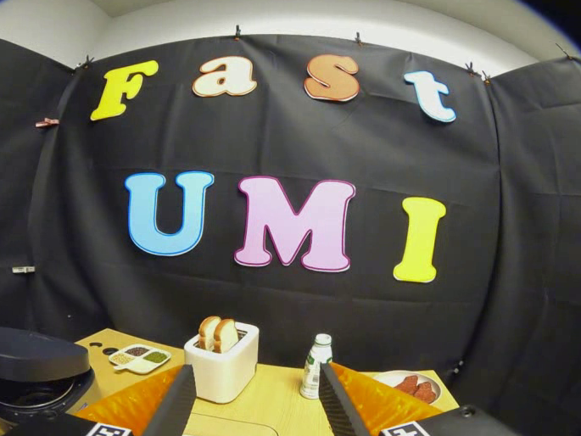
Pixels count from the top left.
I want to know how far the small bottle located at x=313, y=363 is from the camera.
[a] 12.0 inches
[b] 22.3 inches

b

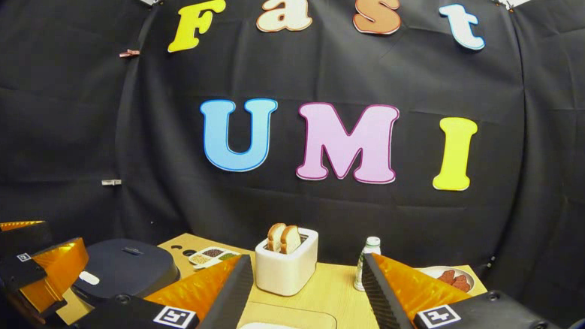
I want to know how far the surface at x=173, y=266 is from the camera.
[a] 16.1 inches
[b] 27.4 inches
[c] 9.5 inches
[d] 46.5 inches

a

